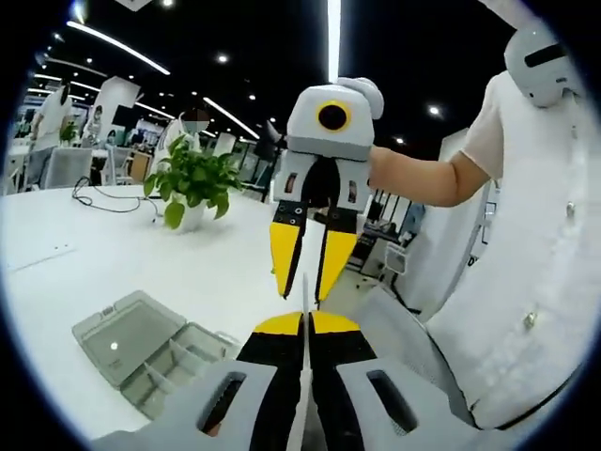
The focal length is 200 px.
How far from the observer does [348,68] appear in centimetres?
221.9

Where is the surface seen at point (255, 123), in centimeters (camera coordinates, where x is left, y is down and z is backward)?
(127.7, -264.9, -460.4)

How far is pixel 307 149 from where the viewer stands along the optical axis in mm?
174

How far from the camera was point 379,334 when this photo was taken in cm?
24.8

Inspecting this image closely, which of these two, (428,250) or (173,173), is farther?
(428,250)

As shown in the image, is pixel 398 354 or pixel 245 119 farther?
pixel 245 119

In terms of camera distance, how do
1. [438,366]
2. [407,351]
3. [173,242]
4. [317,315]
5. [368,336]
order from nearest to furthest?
[317,315] → [438,366] → [407,351] → [368,336] → [173,242]

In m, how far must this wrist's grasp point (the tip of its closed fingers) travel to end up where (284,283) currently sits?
0.029

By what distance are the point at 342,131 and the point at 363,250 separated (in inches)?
118.86

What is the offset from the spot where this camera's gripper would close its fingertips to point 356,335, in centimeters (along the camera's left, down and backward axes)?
(-2.0, -0.9, 3.9)

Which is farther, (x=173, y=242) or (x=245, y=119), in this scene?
(x=245, y=119)

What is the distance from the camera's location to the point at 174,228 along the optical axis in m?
0.548

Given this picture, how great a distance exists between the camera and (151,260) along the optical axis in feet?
1.208

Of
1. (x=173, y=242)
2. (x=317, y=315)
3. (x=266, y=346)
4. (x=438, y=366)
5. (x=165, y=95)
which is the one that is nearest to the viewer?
(x=266, y=346)

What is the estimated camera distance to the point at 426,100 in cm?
213.9

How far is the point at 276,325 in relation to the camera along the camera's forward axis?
8.7cm

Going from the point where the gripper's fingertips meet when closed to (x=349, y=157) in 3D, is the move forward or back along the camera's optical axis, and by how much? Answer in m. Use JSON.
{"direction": "forward", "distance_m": 0.058}

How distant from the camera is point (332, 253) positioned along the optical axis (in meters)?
0.125

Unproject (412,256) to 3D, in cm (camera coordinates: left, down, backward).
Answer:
(-145.7, 43.4, -236.9)

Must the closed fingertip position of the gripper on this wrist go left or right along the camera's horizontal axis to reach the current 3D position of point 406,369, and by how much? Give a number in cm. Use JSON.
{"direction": "right", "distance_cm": 3.1}

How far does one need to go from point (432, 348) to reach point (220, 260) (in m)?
0.532

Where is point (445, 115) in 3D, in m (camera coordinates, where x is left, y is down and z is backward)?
(-2.243, -1.745, -2.193)

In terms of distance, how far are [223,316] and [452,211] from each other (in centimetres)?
239.6

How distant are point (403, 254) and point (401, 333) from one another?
230.1 centimetres

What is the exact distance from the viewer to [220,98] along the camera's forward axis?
3824mm

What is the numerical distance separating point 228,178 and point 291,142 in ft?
1.732

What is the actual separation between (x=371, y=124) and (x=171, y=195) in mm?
622
